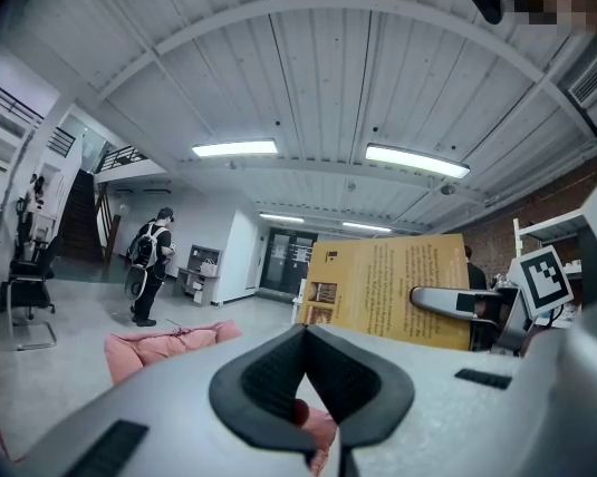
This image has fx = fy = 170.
Prompt: How far is the spot at (404,171) from where the picture was taken?
A: 327 cm
B: 222 cm
Response: B

Prompt: Distance of the spot at (425,165) from the lens?
A: 76 cm
B: 39 cm
C: 147 cm
Response: C

Prompt: How far off is the spot at (425,165) from the spot at (404,171)?
A: 82 cm
B: 55 cm
Response: A

Prompt: Range to the spot at (444,273)?
A: 11 cm
B: 17 cm
C: 8 cm
D: 5 cm
Response: B

Prompt: From the spot at (444,273), how far is the spot at (401,113)?
A: 197 cm
B: 698 cm
C: 1314 cm
D: 371 cm
Response: A

